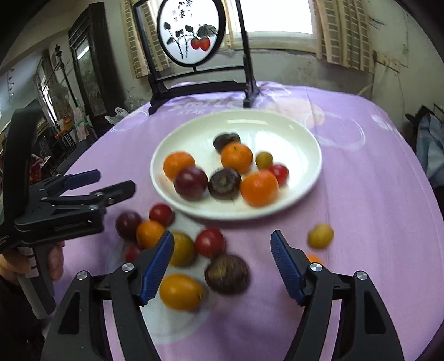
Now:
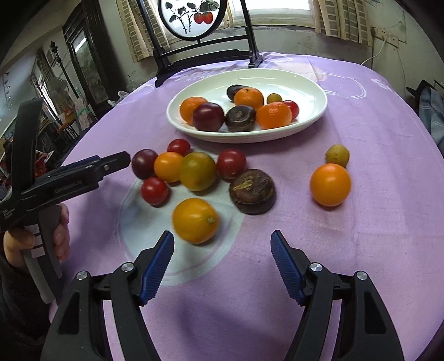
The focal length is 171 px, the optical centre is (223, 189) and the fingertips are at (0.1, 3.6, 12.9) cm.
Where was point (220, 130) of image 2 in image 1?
[202, 196]
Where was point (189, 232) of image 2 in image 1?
[172, 301]
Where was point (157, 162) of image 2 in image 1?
[139, 232]
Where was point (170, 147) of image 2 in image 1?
[152, 213]
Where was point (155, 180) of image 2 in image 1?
[137, 249]
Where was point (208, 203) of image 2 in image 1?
[186, 276]
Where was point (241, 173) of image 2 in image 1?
[217, 258]
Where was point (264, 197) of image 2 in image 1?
[235, 288]
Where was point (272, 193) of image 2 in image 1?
[244, 282]
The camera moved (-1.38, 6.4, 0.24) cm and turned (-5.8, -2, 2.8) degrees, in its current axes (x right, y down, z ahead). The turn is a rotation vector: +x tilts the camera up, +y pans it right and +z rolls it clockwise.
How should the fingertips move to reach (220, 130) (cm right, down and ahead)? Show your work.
Match in image 1: (202, 196)
Lens distortion: small
Without the rotation = (202, 196) rotated by (5.8, 2, -2.8) degrees = (208, 180)
Shift in y = 180 - 130 = 50 px
Pixels from centre = 180 - 189 = -9 px
Depth = (focal length · move down - pixels from centre · move ahead) / shift = (171 · 6.4 - (-9) · 0.24) / 50 = (1094.4 - (-2.16)) / 50 = 1096.56 / 50 = 21.9 cm
Right of the camera ≈ -0.4 cm
Down from the camera ≈ -7.8 cm
Offset = (right, down, depth) - fingertips = (-0.4, -7.8, 21.9) - (0.1, 3.6, 12.9) = (-0.5, -11.4, 9.0) cm
Between the fingers? no
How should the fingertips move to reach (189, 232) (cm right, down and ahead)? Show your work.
Match in image 1: (172, 301)
Lens distortion: too large to triangulate
Depth by eye ≈ 12.7 cm
Right of the camera = (x - centre x) · depth / focal length = (189 - 223) · 12.7 / 171 = -2.5 cm
Down from the camera = (y - centre y) · depth / focal length = (232 - 189) · 12.7 / 171 = 3.2 cm
Offset = (right, down, depth) - fingertips = (-2.5, 3.2, 12.7) - (0.1, 3.6, 12.9) = (-2.6, -0.4, -0.2) cm
Between the fingers? maybe
